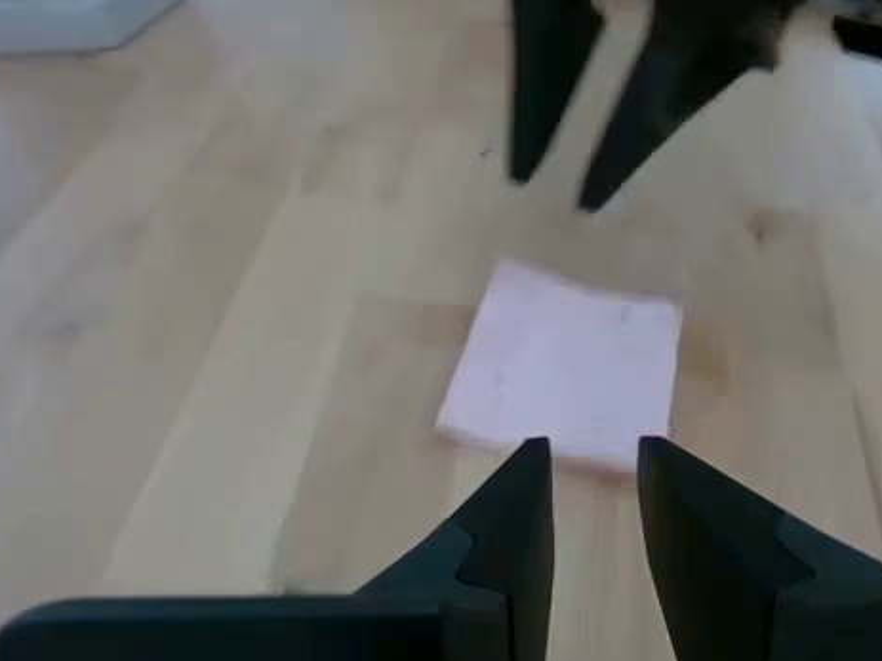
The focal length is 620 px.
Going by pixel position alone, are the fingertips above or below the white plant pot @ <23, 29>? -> In the picture, the fingertips are below the white plant pot @ <23, 29>.
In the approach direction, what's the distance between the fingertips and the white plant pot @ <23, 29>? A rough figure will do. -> The white plant pot @ <23, 29> is 9in ahead.
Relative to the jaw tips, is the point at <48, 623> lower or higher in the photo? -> The point at <48, 623> is lower in the photo.
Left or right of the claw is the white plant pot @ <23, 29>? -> That's left.
